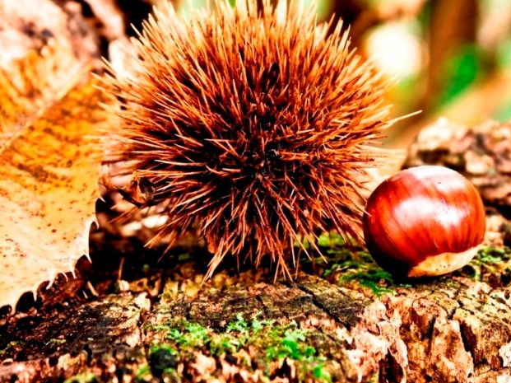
Measured across, the chestnut at (424, 221) comes to 29 mm.
